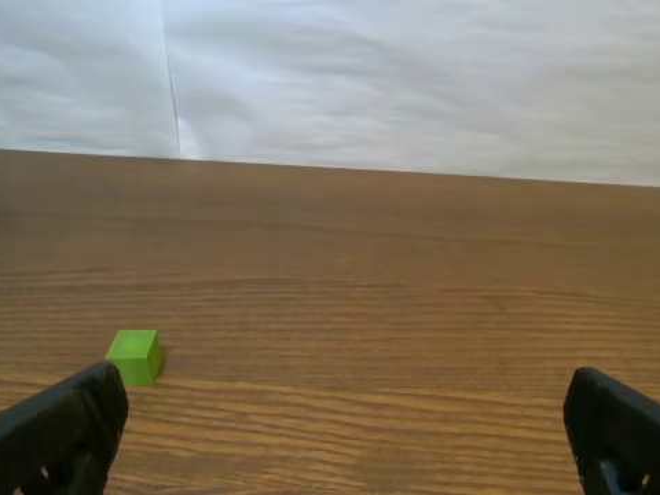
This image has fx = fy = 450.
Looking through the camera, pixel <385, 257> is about 45.0 cm away.
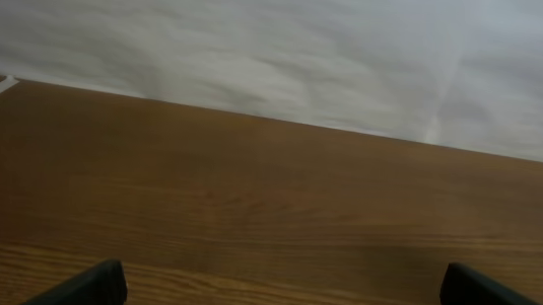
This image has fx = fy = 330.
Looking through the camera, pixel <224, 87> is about 63.0 cm away.
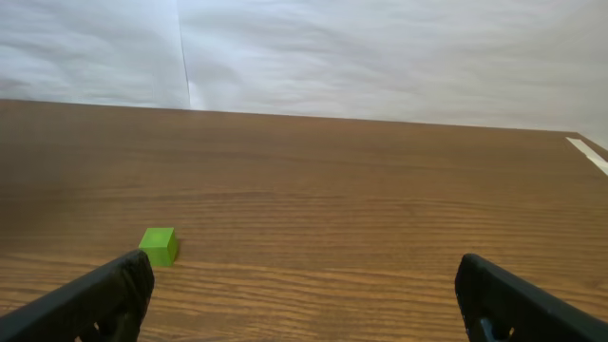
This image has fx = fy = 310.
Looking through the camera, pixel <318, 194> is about 41.6 cm away.
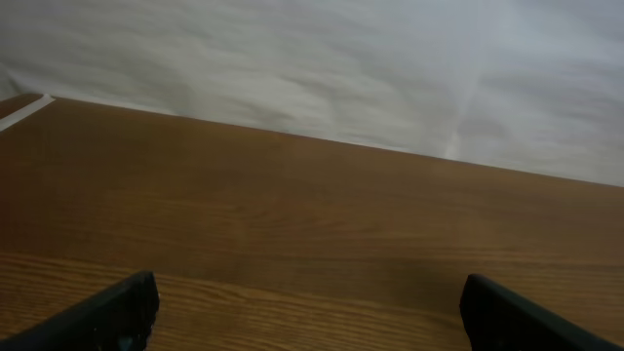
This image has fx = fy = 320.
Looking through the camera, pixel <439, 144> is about 63.9 cm away.
